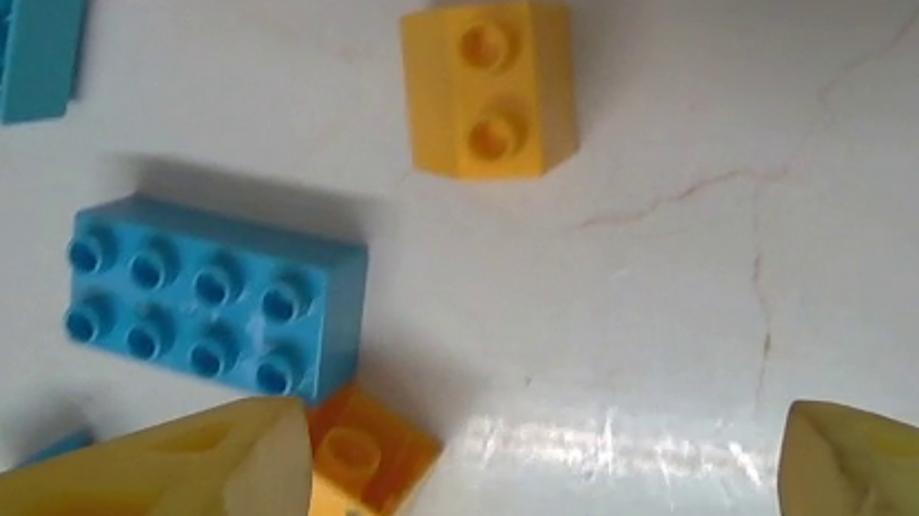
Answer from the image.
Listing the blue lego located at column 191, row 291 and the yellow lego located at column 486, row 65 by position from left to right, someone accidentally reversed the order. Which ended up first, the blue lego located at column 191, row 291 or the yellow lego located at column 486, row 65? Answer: the yellow lego
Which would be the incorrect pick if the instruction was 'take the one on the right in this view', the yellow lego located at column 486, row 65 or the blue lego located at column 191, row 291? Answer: the blue lego
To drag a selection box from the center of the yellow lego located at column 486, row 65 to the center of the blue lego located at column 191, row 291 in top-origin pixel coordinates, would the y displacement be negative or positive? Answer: positive
